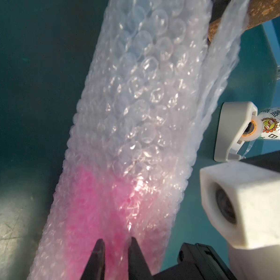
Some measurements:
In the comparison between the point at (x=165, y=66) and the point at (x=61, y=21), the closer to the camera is the point at (x=165, y=66).
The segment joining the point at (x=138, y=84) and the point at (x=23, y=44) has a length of 10.5 centimeters.
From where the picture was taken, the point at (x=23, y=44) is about 11.1 centimeters away.
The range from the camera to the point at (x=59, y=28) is 12.7 centimeters.
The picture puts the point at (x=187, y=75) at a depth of 7.8 centimeters.
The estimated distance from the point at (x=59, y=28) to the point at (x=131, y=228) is 15.6 centimeters.
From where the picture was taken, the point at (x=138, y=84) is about 7.7 centimeters away.
